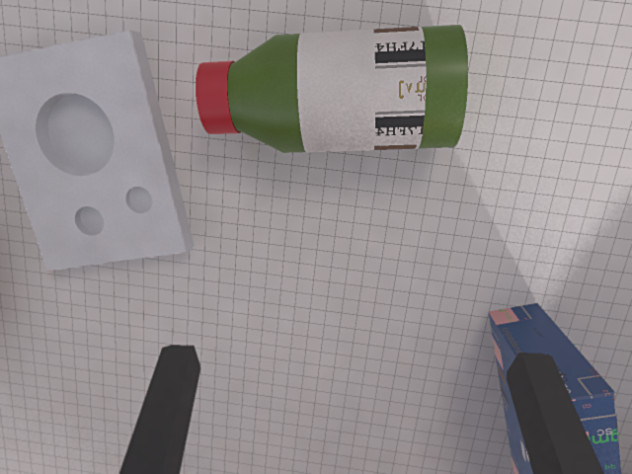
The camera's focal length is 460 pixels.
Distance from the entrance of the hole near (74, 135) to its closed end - 1 cm
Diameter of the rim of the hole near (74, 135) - 4 cm
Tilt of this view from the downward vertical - 18°
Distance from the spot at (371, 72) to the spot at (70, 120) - 16 cm
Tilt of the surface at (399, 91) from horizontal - 0°
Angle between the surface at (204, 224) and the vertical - 90°
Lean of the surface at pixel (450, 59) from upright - 66°
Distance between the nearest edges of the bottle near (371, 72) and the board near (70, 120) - 3 cm
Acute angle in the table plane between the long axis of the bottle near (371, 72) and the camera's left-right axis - 2°
